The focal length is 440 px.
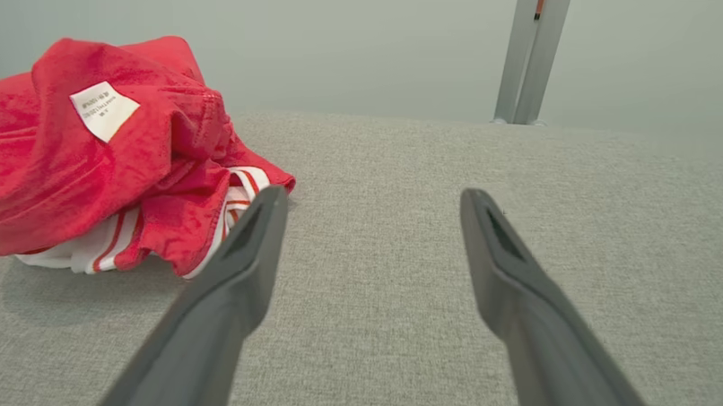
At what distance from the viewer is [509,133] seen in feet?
1.382

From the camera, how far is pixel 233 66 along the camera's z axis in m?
0.722

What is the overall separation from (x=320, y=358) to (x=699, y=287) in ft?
0.723

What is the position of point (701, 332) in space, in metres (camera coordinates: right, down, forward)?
(0.178, 0.068, 0.228)

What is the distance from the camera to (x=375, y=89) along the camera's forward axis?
732 mm

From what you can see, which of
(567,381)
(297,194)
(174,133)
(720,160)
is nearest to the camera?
(567,381)

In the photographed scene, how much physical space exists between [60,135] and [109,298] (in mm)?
94

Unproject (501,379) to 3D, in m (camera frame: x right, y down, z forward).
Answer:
(0.065, 0.082, 0.208)

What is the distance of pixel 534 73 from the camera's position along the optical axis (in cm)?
70.8

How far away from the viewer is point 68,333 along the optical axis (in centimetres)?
22.6

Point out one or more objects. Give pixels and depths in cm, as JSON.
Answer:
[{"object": "crumpled garment", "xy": [82, 148], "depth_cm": 21.2}]

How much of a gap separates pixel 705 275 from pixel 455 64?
20.49 inches

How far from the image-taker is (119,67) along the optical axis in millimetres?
238

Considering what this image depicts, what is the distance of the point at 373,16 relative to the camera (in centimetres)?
66.5

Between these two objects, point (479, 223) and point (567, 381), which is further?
point (479, 223)

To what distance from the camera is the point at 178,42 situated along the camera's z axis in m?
0.338

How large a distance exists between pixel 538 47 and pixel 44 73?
67.3cm

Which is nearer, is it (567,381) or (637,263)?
(567,381)
